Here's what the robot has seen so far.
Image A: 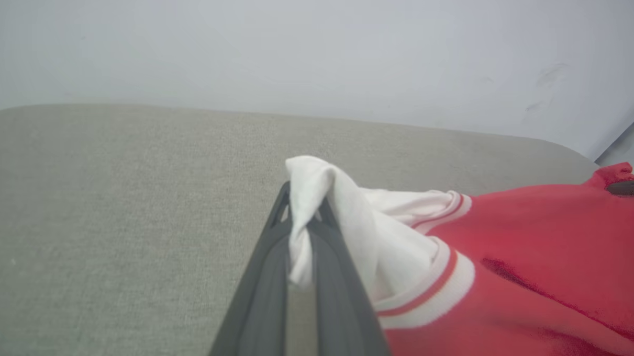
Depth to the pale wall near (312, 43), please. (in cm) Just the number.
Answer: 48.6
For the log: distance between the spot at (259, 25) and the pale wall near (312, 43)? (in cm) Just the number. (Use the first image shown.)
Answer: 10.2
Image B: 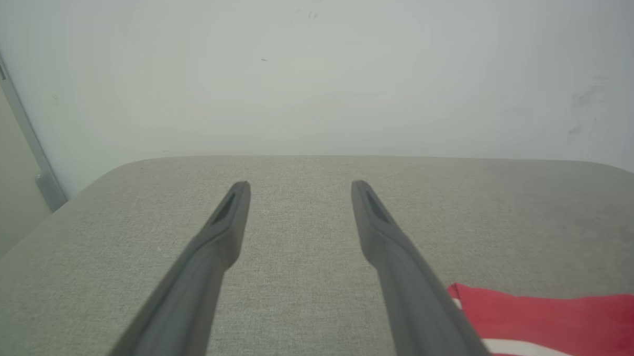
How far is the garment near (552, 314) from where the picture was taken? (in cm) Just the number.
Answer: 21.8
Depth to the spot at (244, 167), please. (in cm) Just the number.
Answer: 45.2
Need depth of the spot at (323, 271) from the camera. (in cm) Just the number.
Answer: 26.0
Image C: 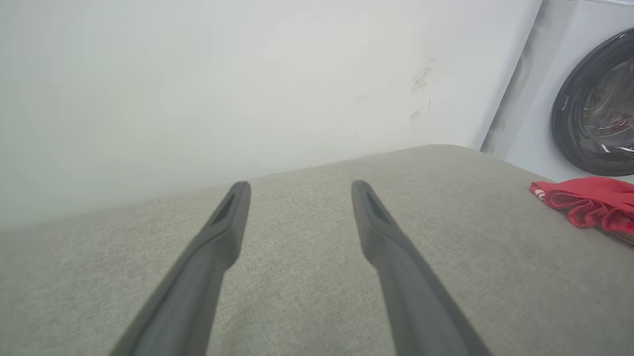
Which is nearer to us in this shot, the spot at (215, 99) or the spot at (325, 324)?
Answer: spot at (325, 324)
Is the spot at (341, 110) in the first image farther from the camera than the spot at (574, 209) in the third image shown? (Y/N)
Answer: Y
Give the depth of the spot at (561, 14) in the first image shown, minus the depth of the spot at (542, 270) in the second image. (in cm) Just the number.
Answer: 26.5
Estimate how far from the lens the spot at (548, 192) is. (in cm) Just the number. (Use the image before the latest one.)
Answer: 40.1
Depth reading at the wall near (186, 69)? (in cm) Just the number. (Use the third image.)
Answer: 37.6
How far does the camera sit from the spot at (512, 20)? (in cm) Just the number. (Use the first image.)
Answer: 53.0
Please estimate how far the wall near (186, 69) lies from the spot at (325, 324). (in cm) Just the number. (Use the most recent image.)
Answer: 39.0
